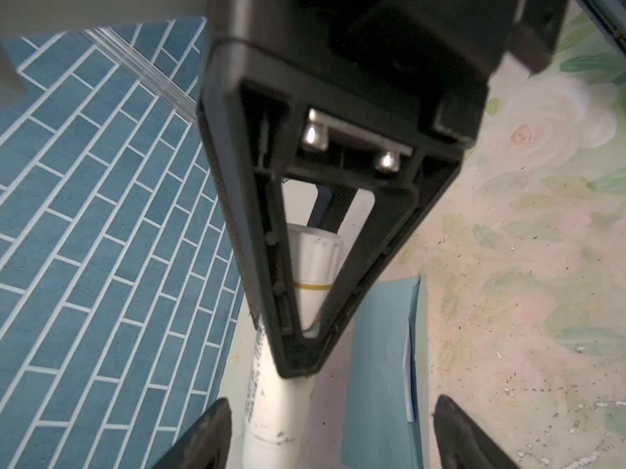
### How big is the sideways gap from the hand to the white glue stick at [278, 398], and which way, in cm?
left: 1.7 centimetres

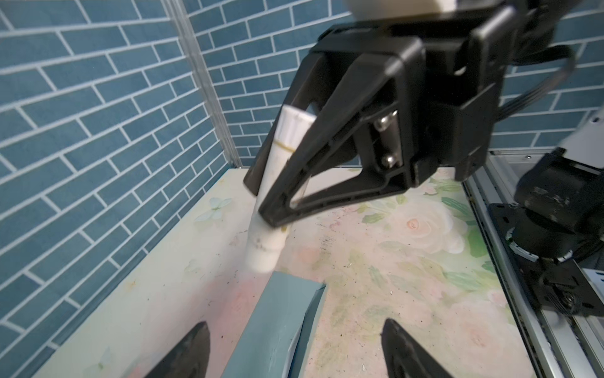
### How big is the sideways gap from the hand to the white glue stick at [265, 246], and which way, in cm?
left: 1.6 centimetres

